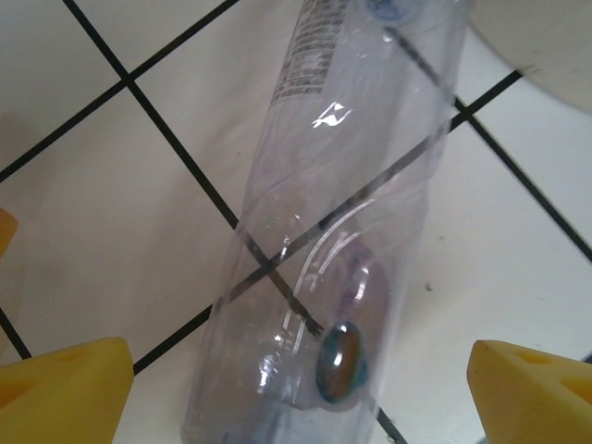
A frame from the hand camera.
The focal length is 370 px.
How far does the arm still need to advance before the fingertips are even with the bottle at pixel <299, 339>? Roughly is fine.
Around 0.04 m.
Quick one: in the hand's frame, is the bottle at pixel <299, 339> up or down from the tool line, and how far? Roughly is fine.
0.03 m down.
